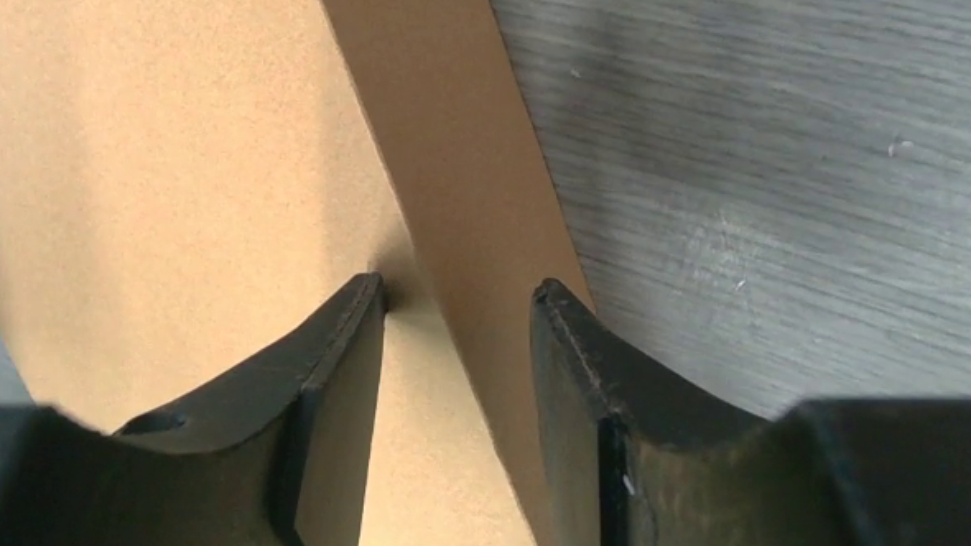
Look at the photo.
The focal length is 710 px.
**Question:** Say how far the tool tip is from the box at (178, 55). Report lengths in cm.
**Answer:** about 7.8 cm

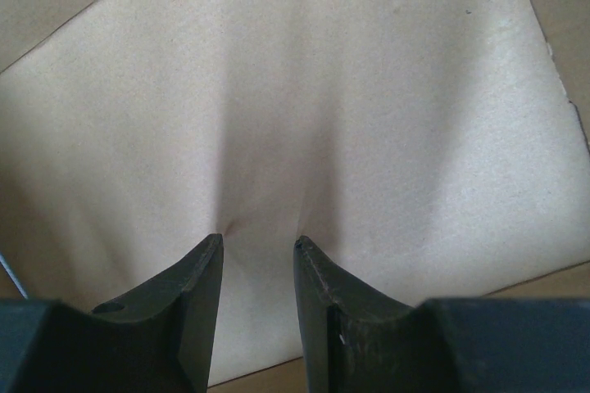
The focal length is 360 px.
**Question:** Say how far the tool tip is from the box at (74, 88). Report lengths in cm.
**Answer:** about 10.4 cm

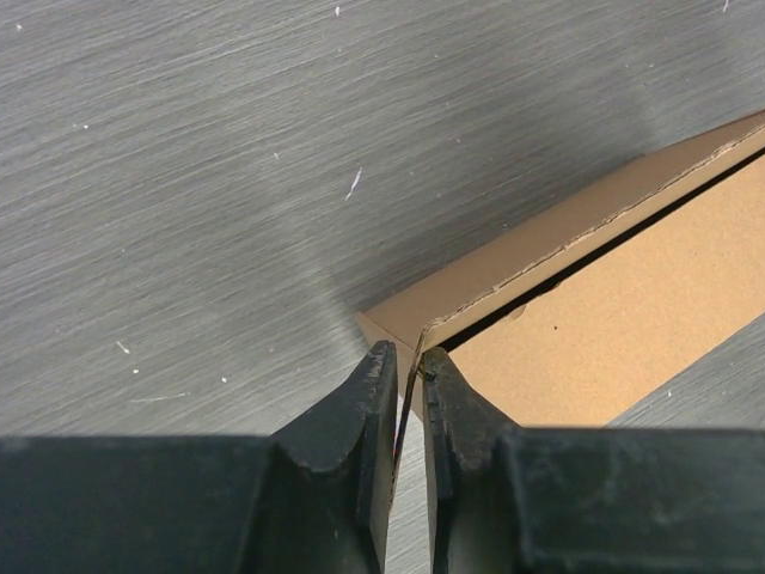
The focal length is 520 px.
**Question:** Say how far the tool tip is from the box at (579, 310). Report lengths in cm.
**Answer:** about 7.4 cm

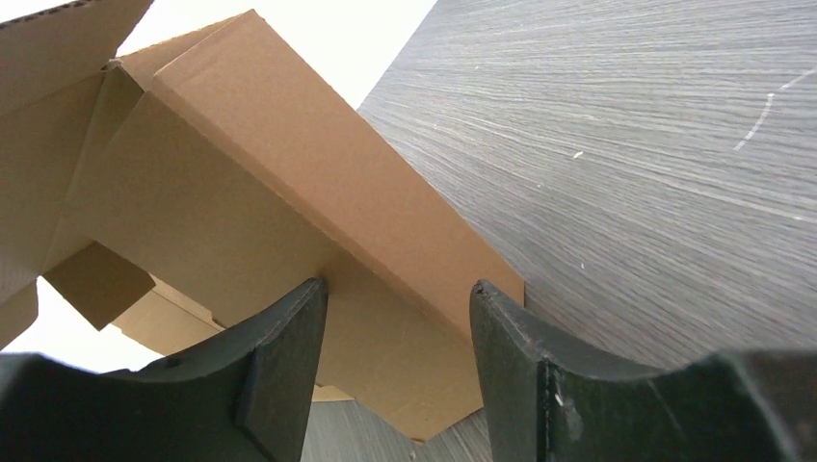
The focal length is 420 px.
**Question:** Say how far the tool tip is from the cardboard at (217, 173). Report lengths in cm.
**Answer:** about 6.9 cm

